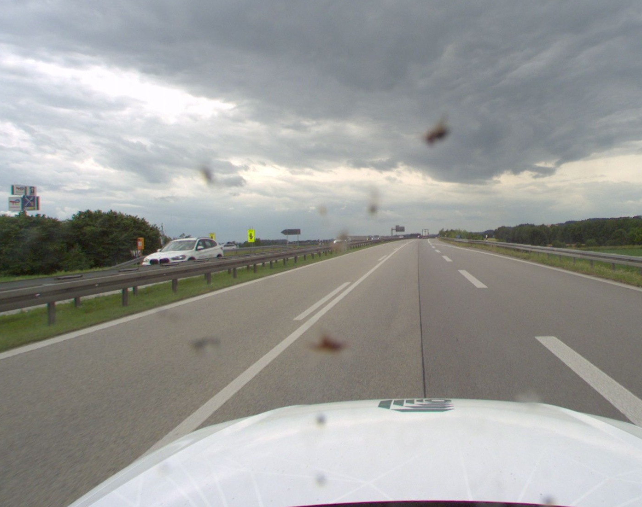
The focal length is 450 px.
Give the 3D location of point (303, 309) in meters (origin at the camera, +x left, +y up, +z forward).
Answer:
(0.26, -1.11, 9.41)

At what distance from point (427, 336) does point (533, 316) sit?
2443 mm

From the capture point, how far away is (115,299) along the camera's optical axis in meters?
12.4

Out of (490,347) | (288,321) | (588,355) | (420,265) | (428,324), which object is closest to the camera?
(588,355)

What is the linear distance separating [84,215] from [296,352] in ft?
155

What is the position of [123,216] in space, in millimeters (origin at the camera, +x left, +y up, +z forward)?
(19736, 3962, 51234)

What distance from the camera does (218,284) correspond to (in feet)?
46.5

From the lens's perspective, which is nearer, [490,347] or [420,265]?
[490,347]

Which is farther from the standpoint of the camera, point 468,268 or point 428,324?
point 468,268

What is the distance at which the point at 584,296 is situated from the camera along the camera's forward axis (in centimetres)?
943

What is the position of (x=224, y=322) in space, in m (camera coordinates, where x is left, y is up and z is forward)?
(1.60, -1.18, 8.47)

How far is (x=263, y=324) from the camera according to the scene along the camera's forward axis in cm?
811

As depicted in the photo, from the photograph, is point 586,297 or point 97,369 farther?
point 586,297

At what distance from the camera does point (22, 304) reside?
801 centimetres

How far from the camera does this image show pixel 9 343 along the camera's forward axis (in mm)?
7392

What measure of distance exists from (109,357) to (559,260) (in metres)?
18.1

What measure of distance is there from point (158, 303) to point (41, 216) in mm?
39588

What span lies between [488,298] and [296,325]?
15.3 feet

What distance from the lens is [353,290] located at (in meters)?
12.3

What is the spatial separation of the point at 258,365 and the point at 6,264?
45175mm

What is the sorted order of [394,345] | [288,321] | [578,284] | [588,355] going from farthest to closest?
[578,284]
[288,321]
[394,345]
[588,355]

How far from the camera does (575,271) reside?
15.1m

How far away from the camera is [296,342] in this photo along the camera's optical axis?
6.54m
